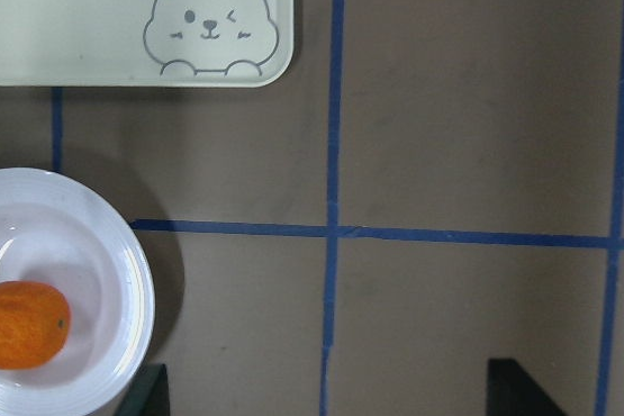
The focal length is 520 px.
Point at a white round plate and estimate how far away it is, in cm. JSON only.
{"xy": [9, 224], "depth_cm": 45.3}
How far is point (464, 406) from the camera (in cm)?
45.9
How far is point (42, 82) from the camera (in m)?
0.454
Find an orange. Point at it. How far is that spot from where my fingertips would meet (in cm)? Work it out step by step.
Where the fingertips would meet: pixel (325, 377), depth ≈ 16.0 cm
Orange: pixel (19, 319), depth ≈ 40.7 cm
Forward = object depth - fingertip depth = 40.7 - 16.0 = 24.7 cm
Right of the fingertips ≈ -22.3 cm
Down from the fingertips ≈ 4.8 cm
Distance = √(forward² + right² + down²) = √(24.7² + (-22.3)² + 4.8²) = 33.6 cm
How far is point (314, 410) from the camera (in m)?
0.468
